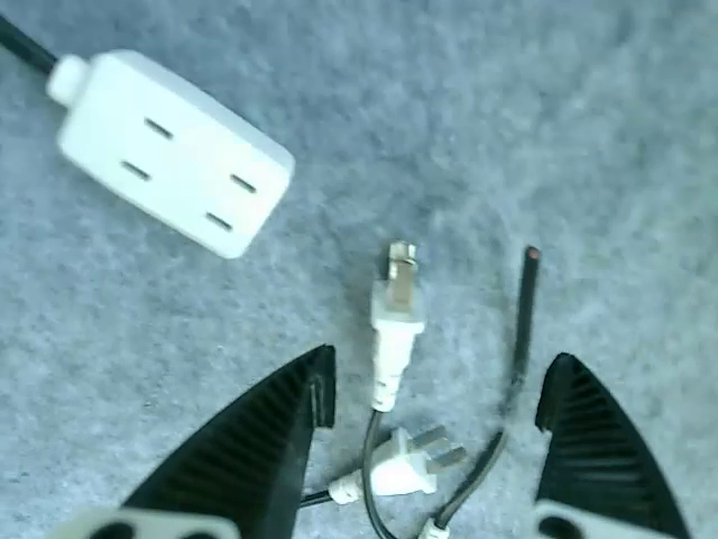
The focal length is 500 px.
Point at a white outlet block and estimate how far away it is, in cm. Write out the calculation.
Location: (169, 152)
Endpoints: (125, 199), (195, 88)
Size in pixels = sqrt((195 - 125)^2 + (199 - 88)^2) = 131 px
Physical size: about 3.3 cm
Distance = focal length * physical size / size in pixels = 500 * 3.3 / 131 = 12.6 cm
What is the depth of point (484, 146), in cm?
13.7
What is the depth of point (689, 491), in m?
0.195
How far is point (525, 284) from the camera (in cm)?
14.9
